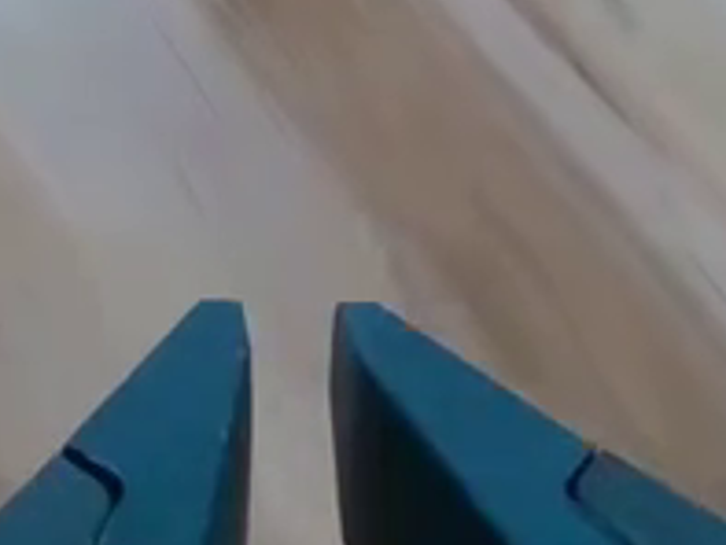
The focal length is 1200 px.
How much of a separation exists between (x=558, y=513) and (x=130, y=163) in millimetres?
160

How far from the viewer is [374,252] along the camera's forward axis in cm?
21.2

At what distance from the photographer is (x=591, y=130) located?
0.213 metres

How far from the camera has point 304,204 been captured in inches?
8.46

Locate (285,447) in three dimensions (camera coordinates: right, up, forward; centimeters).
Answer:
(-1.4, -2.9, 20.7)

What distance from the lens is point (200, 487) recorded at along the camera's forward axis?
0.235 ft

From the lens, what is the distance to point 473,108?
0.216 meters

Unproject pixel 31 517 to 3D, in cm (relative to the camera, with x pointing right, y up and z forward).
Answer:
(-1.9, -1.4, 6.6)

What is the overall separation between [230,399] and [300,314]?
0.127 m

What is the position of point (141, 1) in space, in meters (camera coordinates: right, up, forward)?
(-0.043, 0.052, 0.225)

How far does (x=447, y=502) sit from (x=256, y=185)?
14.4cm

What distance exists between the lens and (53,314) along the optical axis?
0.215 m

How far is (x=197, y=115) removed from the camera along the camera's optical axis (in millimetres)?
220

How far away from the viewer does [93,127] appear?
0.221 m

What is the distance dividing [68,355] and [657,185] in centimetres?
10.6

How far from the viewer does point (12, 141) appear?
0.728 ft

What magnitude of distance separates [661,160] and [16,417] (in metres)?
0.120
